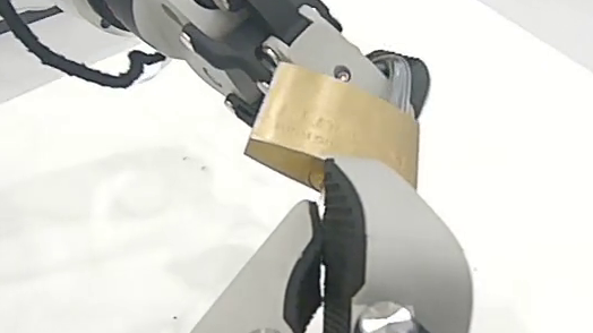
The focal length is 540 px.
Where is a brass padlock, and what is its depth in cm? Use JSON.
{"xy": [310, 118], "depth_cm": 16.3}
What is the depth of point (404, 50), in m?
0.545
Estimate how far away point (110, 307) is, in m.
0.392
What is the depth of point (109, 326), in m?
0.382
